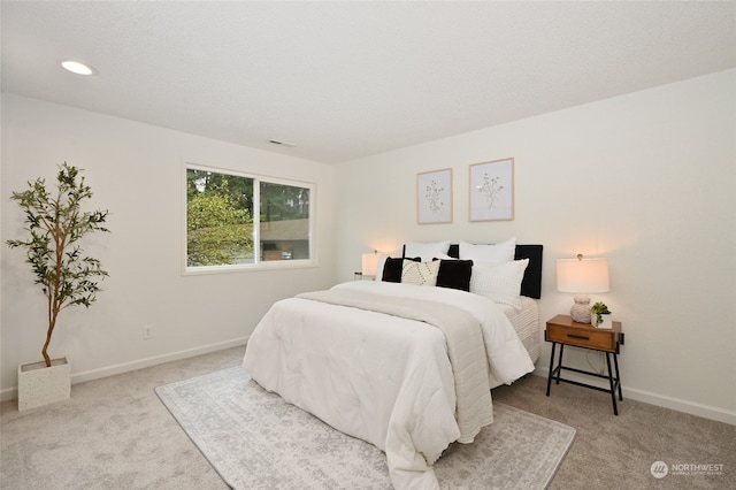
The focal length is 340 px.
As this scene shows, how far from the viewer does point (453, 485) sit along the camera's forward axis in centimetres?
170

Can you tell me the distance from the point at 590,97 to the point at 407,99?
149cm

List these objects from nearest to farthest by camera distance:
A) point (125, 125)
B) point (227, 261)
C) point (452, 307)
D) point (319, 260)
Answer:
1. point (452, 307)
2. point (125, 125)
3. point (227, 261)
4. point (319, 260)

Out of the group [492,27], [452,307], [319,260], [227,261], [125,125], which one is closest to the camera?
[492,27]

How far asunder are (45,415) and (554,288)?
13.6 ft

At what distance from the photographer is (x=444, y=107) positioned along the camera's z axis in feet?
9.73

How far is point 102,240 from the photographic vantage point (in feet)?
10.2

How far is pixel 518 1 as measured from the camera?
1.67 m

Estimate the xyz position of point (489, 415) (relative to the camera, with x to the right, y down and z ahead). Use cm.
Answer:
(73, 102, 203)

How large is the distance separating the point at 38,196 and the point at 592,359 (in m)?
4.72

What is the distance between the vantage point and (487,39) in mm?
1977

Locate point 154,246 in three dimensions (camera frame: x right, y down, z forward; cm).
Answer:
(-216, 2, 344)

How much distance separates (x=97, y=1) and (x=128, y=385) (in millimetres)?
2801

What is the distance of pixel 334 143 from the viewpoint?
4016 millimetres

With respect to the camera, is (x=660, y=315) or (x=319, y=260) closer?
(x=660, y=315)

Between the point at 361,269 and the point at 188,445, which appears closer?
the point at 188,445

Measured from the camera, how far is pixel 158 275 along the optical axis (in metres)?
3.46

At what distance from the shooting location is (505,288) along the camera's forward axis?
9.30 ft

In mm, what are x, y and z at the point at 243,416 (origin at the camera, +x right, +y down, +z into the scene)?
(-868, 1196, 2355)

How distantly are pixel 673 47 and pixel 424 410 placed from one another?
2.60 metres

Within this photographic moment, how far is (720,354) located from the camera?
7.75 ft

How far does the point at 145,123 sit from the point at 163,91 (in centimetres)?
94

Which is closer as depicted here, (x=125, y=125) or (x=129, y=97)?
(x=129, y=97)
